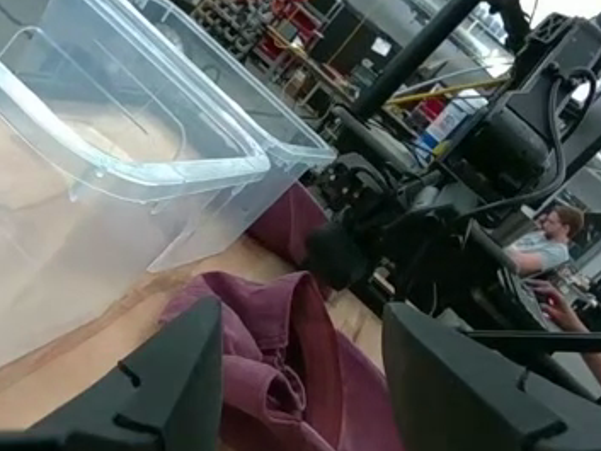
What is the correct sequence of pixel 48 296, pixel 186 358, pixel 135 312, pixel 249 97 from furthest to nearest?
pixel 249 97 → pixel 135 312 → pixel 48 296 → pixel 186 358

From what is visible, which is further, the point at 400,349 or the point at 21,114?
the point at 21,114

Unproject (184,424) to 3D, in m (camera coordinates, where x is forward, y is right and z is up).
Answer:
(0.067, -0.014, -0.024)

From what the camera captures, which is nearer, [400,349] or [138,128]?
[400,349]

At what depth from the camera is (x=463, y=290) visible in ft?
3.42

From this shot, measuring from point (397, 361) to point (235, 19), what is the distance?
15.347ft

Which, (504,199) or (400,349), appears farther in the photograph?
(504,199)

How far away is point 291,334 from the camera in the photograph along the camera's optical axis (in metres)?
0.44

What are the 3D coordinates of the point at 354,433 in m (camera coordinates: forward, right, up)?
(0.425, 0.041, -0.159)

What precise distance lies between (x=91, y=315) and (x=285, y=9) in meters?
4.52

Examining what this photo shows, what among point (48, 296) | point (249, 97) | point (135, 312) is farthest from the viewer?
point (249, 97)

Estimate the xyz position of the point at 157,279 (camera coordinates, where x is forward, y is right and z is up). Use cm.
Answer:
(42.3, -11.2, -4.3)

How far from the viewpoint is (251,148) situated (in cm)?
31.8

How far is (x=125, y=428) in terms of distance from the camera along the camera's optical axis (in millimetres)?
58

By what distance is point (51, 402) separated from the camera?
0.27 metres

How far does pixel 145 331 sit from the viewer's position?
1.202 feet

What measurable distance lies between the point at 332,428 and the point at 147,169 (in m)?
0.28

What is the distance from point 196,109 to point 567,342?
0.62 metres

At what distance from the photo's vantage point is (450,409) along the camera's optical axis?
80 millimetres

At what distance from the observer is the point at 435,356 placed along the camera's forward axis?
0.08 m

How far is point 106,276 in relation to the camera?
286mm

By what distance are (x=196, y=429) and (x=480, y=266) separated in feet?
3.29

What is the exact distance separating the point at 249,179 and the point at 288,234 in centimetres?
32.2
